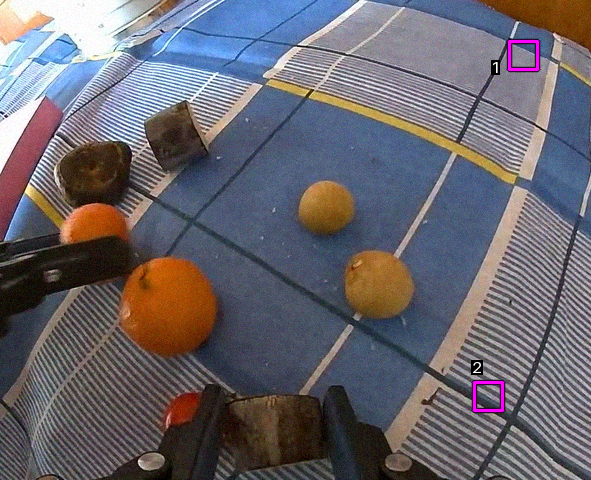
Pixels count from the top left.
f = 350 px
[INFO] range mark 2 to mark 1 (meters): 0.25
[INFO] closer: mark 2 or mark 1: mark 2
